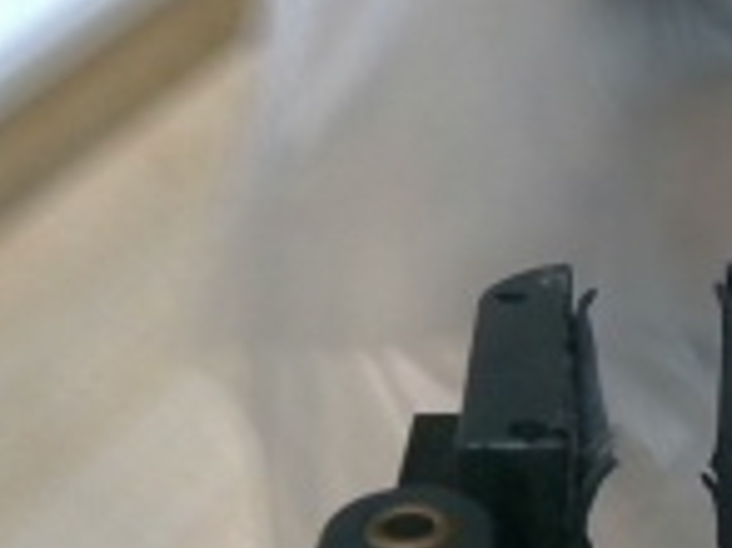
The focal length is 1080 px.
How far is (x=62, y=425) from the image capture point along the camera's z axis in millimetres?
194

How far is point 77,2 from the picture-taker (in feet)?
0.678

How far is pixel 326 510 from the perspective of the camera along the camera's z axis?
0.181m

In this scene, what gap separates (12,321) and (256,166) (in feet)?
0.167

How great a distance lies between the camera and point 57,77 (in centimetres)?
23.1

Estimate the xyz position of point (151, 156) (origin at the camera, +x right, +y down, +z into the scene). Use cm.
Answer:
(-4.0, -2.3, 22.0)

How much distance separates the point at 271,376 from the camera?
0.195 m

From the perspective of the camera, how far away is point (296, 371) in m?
0.194

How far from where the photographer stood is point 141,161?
219 mm

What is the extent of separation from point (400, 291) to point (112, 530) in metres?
0.061

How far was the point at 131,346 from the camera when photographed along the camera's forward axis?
7.88 inches

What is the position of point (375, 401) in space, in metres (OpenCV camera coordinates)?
(0.002, 0.022, 0.188)

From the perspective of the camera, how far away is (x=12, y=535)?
0.185m

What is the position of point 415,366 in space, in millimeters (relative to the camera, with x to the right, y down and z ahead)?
(9, 16, 190)
